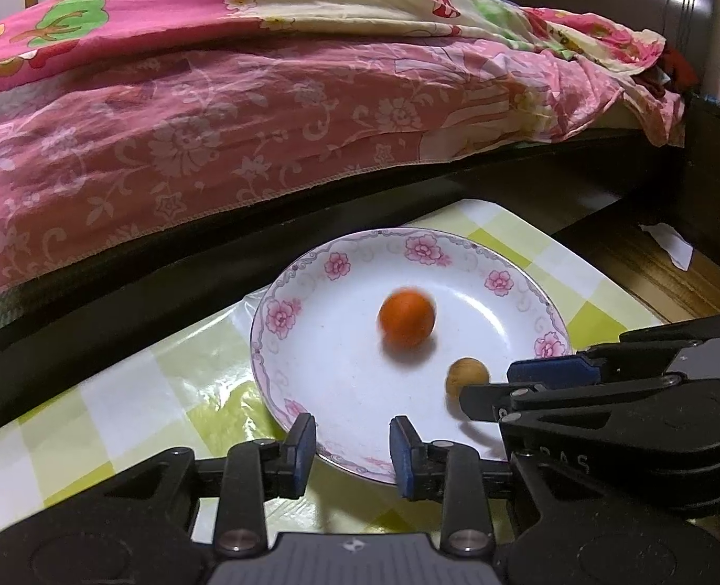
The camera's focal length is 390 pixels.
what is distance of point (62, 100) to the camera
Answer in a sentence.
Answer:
The estimated depth of point (62, 100) from the camera is 6.6 inches.
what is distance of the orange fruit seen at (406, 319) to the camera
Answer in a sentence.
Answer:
The estimated depth of the orange fruit seen at (406, 319) from the camera is 8.8 inches.
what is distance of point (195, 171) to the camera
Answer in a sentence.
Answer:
The estimated depth of point (195, 171) from the camera is 8.7 inches.
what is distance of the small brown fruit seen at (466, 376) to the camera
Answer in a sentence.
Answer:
The estimated depth of the small brown fruit seen at (466, 376) from the camera is 7.7 inches.
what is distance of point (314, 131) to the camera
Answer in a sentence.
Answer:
The estimated depth of point (314, 131) from the camera is 10.2 inches.
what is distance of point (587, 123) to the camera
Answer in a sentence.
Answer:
The estimated depth of point (587, 123) from the camera is 16.4 inches.
